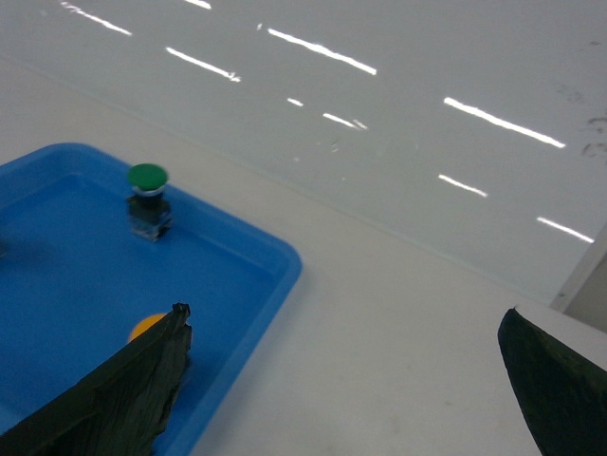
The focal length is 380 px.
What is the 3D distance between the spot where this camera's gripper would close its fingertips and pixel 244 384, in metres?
0.256

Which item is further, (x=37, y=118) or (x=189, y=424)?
(x=37, y=118)

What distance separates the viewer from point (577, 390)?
0.074m

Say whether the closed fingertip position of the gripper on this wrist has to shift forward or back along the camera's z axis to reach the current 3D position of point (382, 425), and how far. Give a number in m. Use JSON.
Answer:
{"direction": "forward", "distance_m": 0.231}

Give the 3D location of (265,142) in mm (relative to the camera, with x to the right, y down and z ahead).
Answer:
(-64, -134, 550)

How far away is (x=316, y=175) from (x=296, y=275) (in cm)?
20.5

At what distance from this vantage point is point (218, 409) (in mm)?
304

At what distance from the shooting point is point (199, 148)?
1.849 feet

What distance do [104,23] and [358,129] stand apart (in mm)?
414

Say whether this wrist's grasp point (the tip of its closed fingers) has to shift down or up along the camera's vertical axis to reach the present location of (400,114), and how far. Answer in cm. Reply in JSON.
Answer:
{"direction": "up", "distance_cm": 18.0}

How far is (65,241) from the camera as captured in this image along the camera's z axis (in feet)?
1.242

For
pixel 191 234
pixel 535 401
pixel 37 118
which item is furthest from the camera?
pixel 37 118

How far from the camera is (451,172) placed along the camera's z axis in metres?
0.500

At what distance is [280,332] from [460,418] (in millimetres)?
189

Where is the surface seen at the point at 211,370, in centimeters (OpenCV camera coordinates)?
(-8.4, 11.6, 32.4)

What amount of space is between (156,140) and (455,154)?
1.376 ft

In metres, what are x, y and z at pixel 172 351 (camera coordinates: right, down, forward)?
(-0.032, 0.027, 0.088)

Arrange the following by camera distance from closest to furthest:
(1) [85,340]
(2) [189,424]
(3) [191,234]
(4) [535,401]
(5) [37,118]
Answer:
(4) [535,401]
(2) [189,424]
(1) [85,340]
(3) [191,234]
(5) [37,118]

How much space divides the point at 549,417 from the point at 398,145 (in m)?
0.459

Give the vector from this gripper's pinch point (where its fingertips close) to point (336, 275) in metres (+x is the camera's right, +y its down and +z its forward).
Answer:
(0.022, 0.024, 0.343)

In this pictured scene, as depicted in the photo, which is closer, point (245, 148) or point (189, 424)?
point (189, 424)

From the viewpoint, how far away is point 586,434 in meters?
0.072

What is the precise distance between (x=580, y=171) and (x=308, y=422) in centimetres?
43.7

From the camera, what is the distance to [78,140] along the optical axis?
50.7 cm

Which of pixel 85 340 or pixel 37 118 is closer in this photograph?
pixel 85 340

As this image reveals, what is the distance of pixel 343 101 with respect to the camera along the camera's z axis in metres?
0.510

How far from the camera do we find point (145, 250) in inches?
15.51
